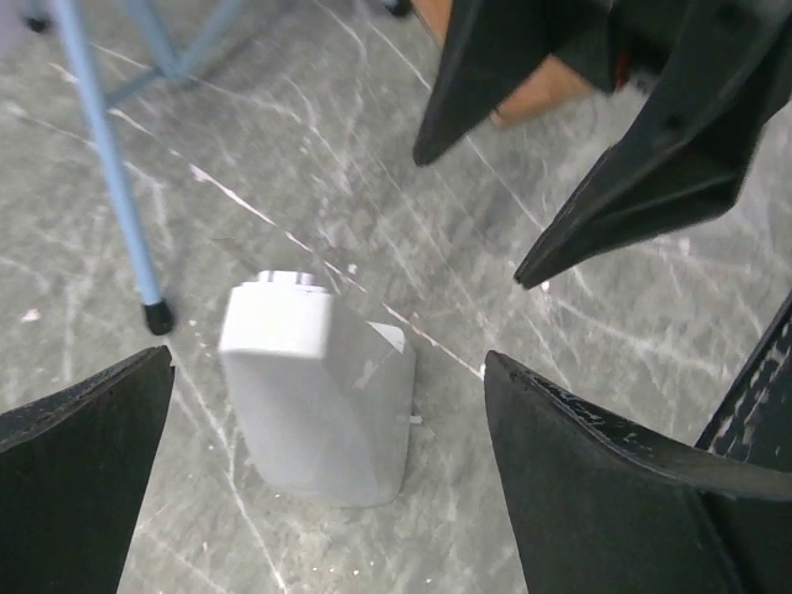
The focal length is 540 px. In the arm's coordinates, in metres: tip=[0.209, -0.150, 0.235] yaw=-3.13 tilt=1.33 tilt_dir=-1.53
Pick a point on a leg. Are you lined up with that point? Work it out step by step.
Leg: pixel (74, 40)
Going straight down, the gripper lands at: (357, 428)
Error right in the picture ~ -0.162 m
Error up in the picture ~ 0.219 m
Picture right, in the arm's axes = (cos(yaw), sin(yaw)) = (cos(-3.13), sin(-3.13)) = (-1.000, -0.012)
Picture up, in the arm's axes = (-sin(yaw), cos(yaw)) = (0.012, -1.000)
Move = error right * picture right + error up * picture up = -0.162 * (-1.000, -0.012) + 0.219 * (0.012, -1.000) = (0.165, -0.217) m
Target = tip + move = (0.209, -0.150) + (0.165, -0.217) = (0.374, -0.367) m
Length of the move = sqrt(0.165**2 + (-0.217)**2) = 0.273 m
Lined up (within 0.02 m)? 0.273 >= 0.02, so no
